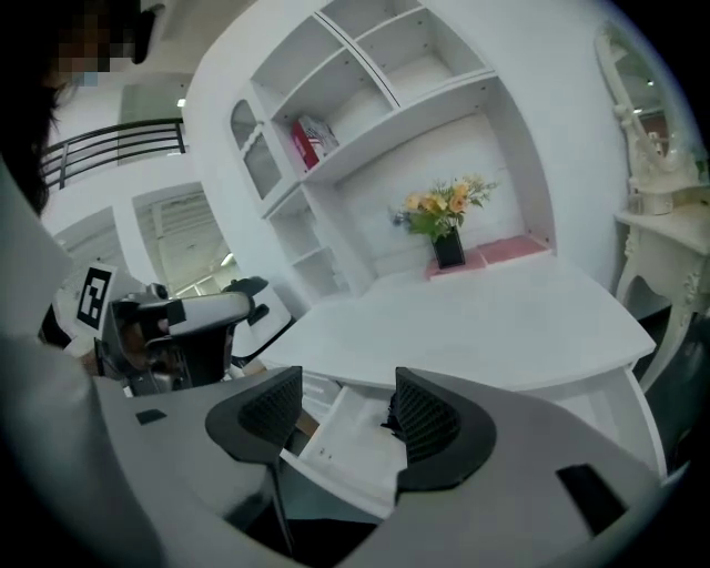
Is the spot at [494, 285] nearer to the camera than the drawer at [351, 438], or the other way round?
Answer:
The drawer at [351, 438]
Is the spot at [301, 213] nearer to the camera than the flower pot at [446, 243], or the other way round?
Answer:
The flower pot at [446, 243]
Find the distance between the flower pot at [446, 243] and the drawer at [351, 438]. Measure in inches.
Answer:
23.8 in
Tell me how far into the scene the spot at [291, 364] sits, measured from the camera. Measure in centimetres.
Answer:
44.2 cm
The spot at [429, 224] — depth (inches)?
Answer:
17.2 in
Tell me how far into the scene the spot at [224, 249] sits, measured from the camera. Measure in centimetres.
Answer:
341.8 cm
